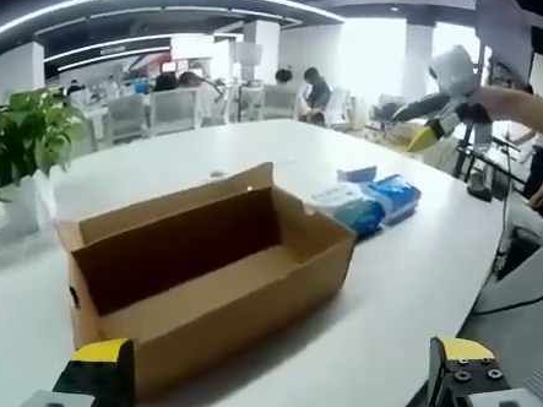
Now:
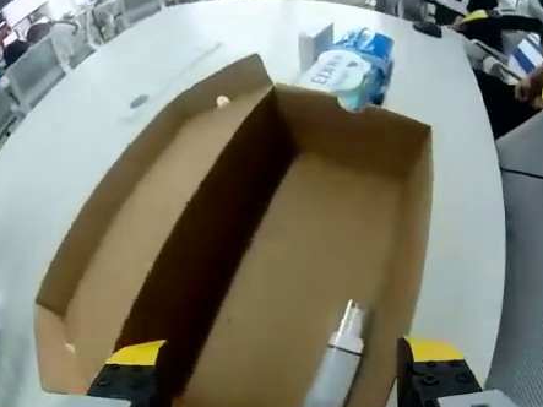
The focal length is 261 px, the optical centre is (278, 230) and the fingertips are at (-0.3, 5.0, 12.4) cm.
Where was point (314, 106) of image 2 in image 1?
[290, 206]
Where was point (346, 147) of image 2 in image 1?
[303, 244]
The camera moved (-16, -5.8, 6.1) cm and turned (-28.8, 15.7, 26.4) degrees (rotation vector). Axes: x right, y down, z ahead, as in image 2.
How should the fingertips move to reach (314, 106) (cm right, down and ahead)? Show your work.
Match in image 1: (290, 206)
Lens distortion: significant, but it mostly cancels in the depth
Corrected for the turn = (290, 206) rotated by (28.8, -15.7, -26.4) degrees = (163, 70)
Shift in x = 163 - 314 = -151 px
Pixels from centre = 163 - 278 = -115 px
Depth = (focal length · move right - pixels from centre · move ahead) / shift = (261 · (-16) - (-115) · 6.1) / (-151) = (-4176 - (-701.5)) / (-151) = -3474.5 / (-151) = 23.0 cm
Right of the camera ≈ 3.5 cm
Down from the camera ≈ -12.0 cm
From the fingertips = (right, down, depth) - fingertips = (3.5, -12.0, 23.0) - (-0.3, 5.0, 12.4) = (3.8, -17.0, 10.6) cm
Between the fingers? no
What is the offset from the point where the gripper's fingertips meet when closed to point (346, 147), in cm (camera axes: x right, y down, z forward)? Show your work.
Match in image 1: (303, 244)
Lens distortion: small
Corrected for the turn = (303, 244) rotated by (28.8, -15.7, -26.4) degrees = (202, 111)
Shift in x = 202 - 346 = -144 px
Pixels from centre = 202 - 278 = -76 px
Depth = (focal length · move right - pixels from centre · move ahead) / shift = (261 · (-16) - (-76) · 6.1) / (-144) = (-4176 - (-463.6)) / (-144) = -3712.4 / (-144) = 25.8 cm
Right of the camera ≈ 7.1 cm
Down from the camera ≈ -8.7 cm
From the fingertips = (right, down, depth) - fingertips = (7.1, -8.7, 25.8) - (-0.3, 5.0, 12.4) = (7.4, -13.7, 13.4) cm
Between the fingers? no
